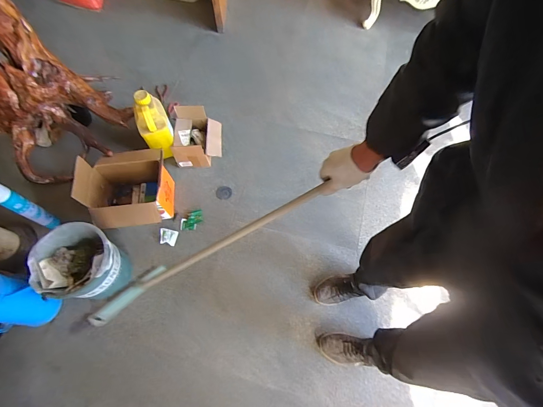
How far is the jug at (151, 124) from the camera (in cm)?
142.3
